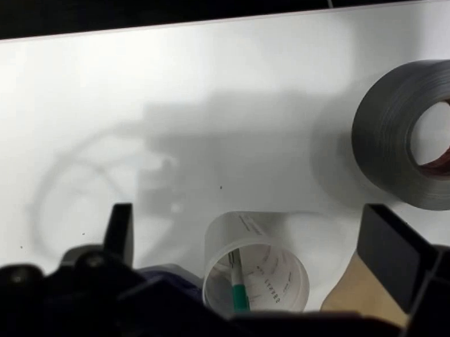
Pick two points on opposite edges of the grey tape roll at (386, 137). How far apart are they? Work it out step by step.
Physical size ~ 14.1 cm
Edges: (436, 60), (443, 210)
Size in the image = sqrt((443 - 436)**2 + (210 - 60)**2) = 150 px
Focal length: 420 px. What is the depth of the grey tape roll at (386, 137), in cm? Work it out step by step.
Depth = focal length * physical size / size in the image = 420 * 14.1 / 150 = 39.5 cm
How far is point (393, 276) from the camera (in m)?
0.136
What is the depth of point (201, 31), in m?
0.415
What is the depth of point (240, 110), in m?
0.435
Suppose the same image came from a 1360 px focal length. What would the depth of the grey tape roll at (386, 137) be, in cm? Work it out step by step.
Depth = focal length * physical size / size in the image = 1360 * 14.1 / 150 = 127.8 cm
